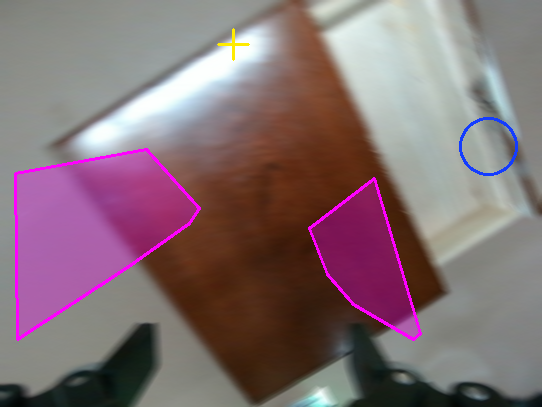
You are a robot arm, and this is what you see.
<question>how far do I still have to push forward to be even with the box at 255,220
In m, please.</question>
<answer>0.160 m</answer>
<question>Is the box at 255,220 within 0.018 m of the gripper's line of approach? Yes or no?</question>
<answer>No</answer>
